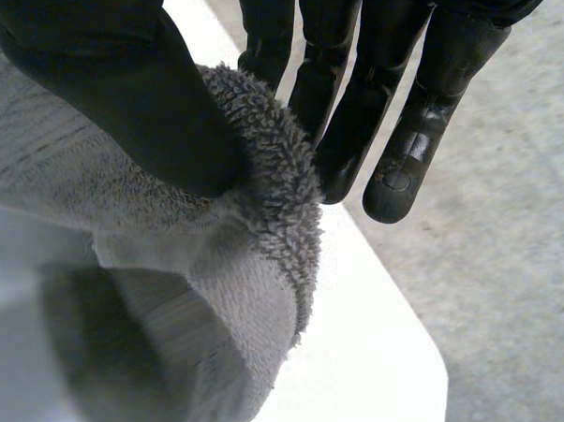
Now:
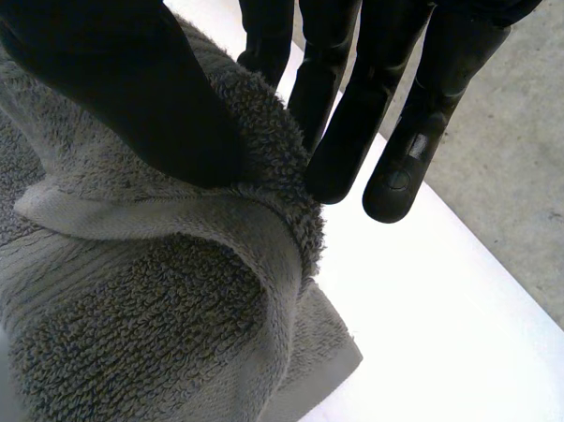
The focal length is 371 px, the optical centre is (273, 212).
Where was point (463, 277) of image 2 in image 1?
[338, 275]
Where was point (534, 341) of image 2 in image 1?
[391, 334]
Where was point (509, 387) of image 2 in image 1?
[352, 372]
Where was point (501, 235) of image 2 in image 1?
[385, 240]
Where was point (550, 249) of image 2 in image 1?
[421, 256]
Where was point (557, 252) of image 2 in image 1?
[426, 259]
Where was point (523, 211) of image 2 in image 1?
[404, 220]
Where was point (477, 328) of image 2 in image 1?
[337, 321]
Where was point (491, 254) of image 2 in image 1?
[375, 255]
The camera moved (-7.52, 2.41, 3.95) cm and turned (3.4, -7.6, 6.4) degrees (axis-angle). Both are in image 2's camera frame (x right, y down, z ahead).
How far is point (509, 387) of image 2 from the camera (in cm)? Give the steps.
Same point in image 1: (352, 372)
Lens distortion: small
With the camera's turn undone = (352, 372) rotated by (-3.4, 7.6, -6.4) degrees = (428, 393)
Disparity in x = 428 − 509 = -81 px
Pixels from centre = 428 − 273 = 155 px
Depth = (focal length × move right − pixels from centre × move ahead) / disparity = (371 × (-7.52) − 155 × 3.95) / (-81) = (-2789.92 − 612.25) / (-81) = -3402.17 / (-81) = 42.0 cm
